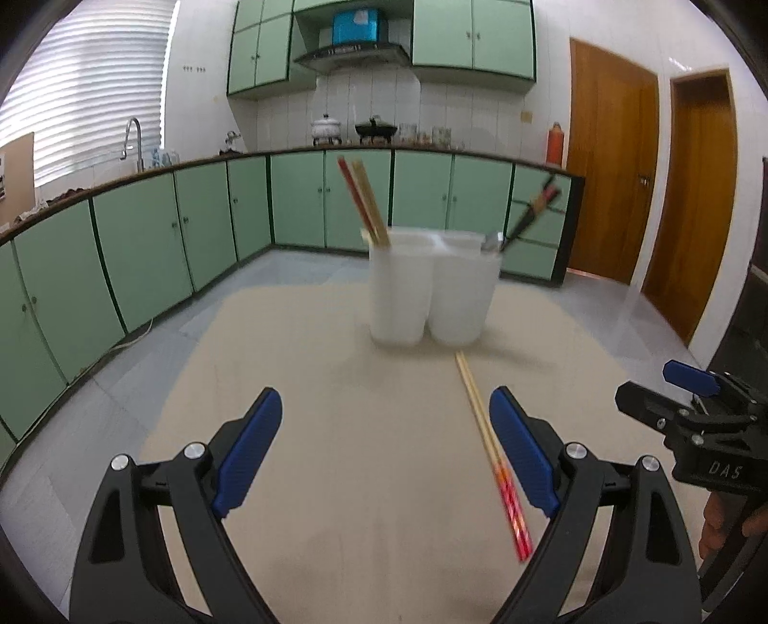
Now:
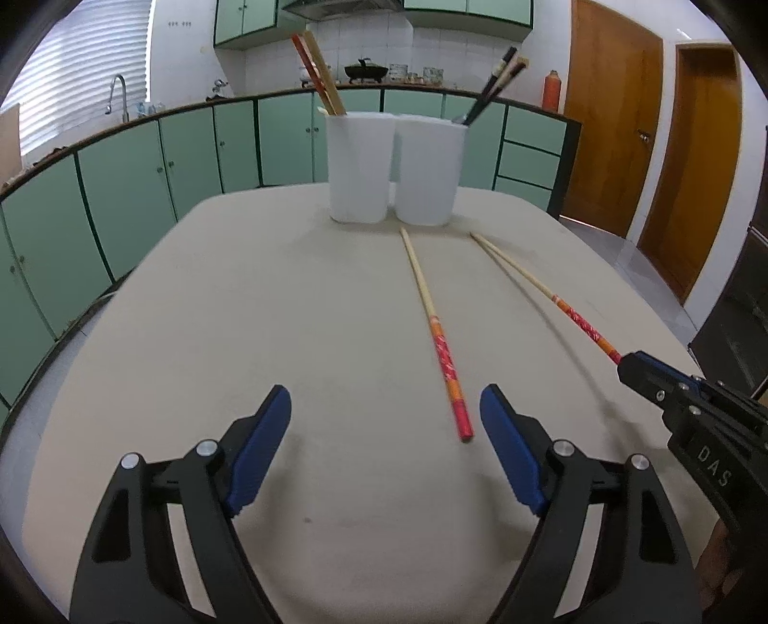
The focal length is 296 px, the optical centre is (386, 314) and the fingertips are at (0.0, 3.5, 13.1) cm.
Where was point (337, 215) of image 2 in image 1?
[378, 337]
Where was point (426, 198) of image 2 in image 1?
[461, 320]
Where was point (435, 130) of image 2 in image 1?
[473, 263]
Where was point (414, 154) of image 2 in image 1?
[452, 284]
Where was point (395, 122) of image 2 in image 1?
[435, 257]
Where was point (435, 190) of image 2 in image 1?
[469, 312]
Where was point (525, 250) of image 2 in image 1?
[549, 363]
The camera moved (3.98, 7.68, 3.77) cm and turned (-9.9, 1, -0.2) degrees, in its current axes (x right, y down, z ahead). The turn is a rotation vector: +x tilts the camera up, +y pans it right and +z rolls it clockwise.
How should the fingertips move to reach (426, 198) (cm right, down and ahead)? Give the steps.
In image 1: (461, 320)
Lens distortion: too large to triangulate
Depth by eye ≈ 30.7 cm
Right of the camera ≈ 4.5 cm
Down from the camera ≈ -12.8 cm
From the fingertips = (right, down, depth) - fingertips = (4.5, -12.8, 30.7) - (0.0, 3.5, 13.1) = (4.5, -16.3, 17.6) cm
Is that point where the fingertips would close? no
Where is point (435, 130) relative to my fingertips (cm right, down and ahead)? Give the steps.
In image 1: (473, 263)
Lens distortion: too large to triangulate
Depth by eye ≈ 25.1 cm
Right of the camera ≈ 4.9 cm
Down from the camera ≈ -18.4 cm
From the fingertips = (right, down, depth) - fingertips = (4.9, -18.4, 25.1) - (0.0, 3.5, 13.1) = (4.9, -21.9, 12.0) cm
Is that point where the fingertips would close? no
